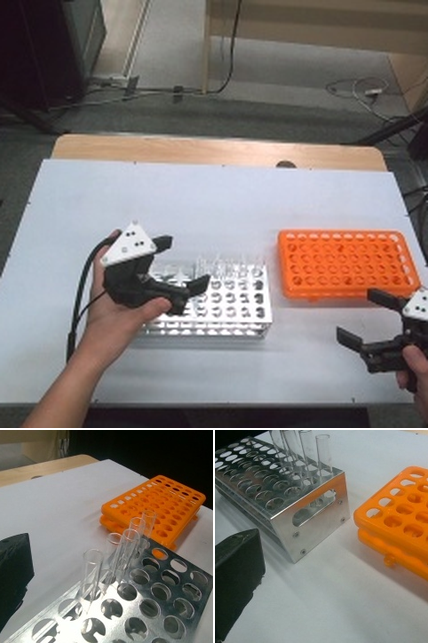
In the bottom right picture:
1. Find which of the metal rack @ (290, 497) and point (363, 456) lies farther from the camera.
Point (363, 456) is further.
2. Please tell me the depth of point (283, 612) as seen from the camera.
That's 20.0 cm.
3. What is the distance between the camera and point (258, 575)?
Estimated at 8.4 cm.
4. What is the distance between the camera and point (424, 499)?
Close to 19.6 cm.
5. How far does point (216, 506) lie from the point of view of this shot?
Somewhere near 36.5 cm.
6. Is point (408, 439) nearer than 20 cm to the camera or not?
no
